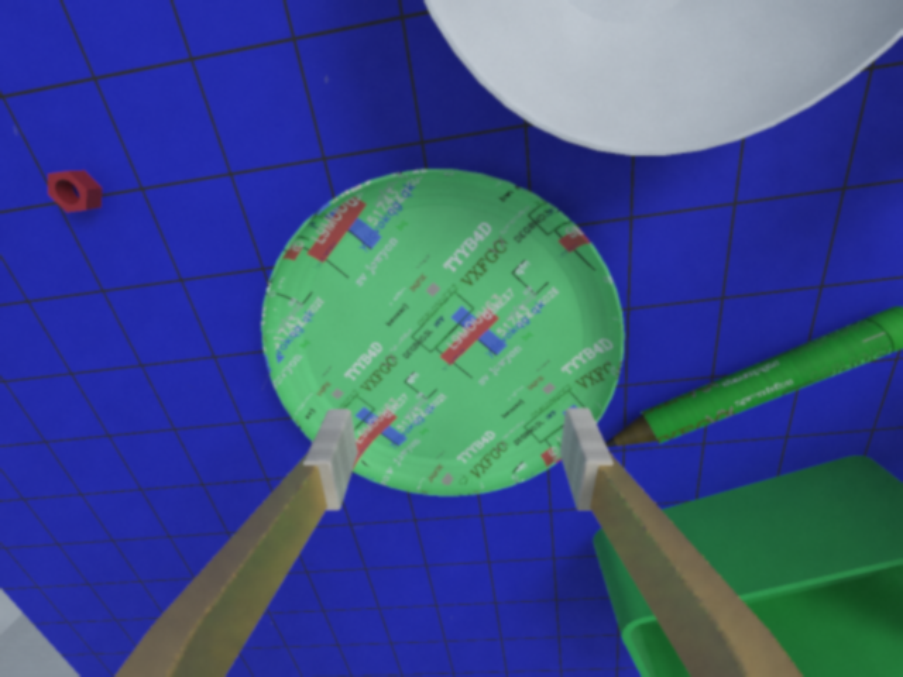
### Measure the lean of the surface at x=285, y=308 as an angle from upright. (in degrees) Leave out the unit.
58

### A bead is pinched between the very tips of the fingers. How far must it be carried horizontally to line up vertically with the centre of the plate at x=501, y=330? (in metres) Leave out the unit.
0.011

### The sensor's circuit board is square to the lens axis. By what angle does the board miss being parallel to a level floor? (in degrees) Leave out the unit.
25

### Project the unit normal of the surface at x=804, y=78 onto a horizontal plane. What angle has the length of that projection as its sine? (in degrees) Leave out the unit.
66

